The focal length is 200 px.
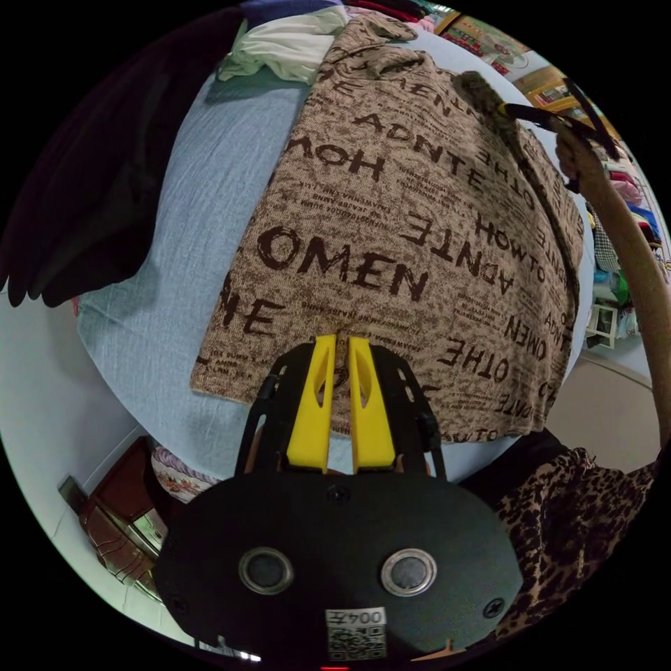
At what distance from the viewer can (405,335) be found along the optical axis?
19.0 centimetres

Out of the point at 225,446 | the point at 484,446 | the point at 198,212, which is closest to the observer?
the point at 198,212

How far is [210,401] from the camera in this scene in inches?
7.33

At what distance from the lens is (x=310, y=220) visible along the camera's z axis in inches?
6.01

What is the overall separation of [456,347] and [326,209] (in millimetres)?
198

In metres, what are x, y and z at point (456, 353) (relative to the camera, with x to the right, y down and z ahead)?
(0.137, 0.012, 0.206)

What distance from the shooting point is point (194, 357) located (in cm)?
17.3

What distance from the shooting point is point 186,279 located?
154 mm

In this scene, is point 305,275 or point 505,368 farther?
point 505,368

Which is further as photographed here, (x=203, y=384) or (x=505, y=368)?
(x=505, y=368)

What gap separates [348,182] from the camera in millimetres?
148

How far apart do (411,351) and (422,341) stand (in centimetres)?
1.6

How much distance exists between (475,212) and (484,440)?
347mm

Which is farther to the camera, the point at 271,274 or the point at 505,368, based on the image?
the point at 505,368

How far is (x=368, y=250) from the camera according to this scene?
16.6 centimetres

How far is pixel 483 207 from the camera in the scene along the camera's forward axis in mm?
171

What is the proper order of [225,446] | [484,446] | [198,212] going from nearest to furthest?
[198,212]
[225,446]
[484,446]

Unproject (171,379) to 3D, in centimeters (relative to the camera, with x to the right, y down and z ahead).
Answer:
(-18.8, 4.1, 17.4)

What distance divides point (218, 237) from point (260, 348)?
4.42 inches

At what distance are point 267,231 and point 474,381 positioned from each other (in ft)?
0.95

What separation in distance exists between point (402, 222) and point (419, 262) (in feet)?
0.14

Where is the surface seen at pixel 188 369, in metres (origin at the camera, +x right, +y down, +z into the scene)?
(-0.159, 0.028, 0.174)

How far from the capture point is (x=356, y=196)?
0.500 ft
